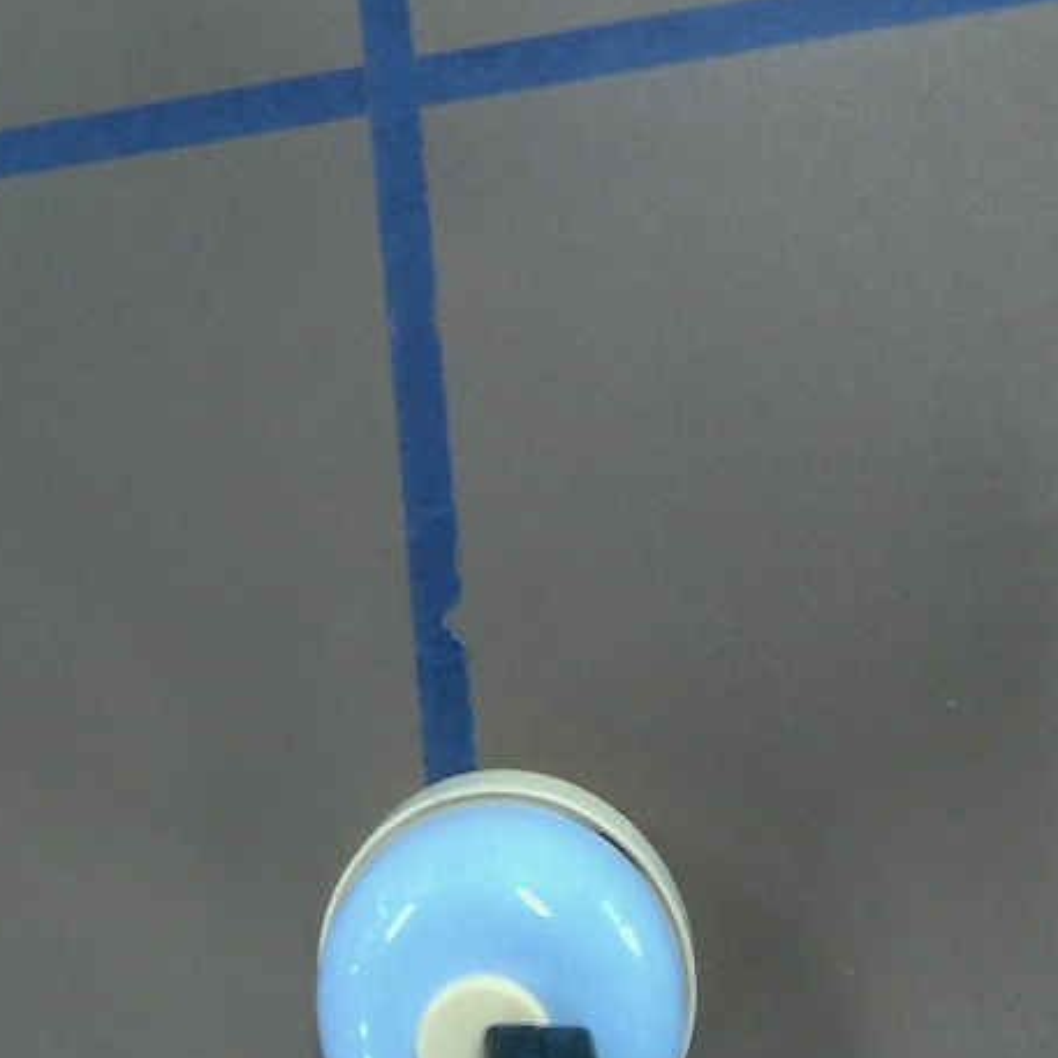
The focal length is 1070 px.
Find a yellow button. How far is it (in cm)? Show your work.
Pixel: (466, 1017)
Edge pixels: (420, 1020), (547, 1020)
Span in the image = 547 - 420 = 127 px
Real span: about 1.8 cm
Depth = focal length * real span / span in the image = 1070 * 1.8 / 127 = 15.2 cm
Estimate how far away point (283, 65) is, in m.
0.214
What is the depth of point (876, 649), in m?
0.189
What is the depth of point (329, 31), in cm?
21.3
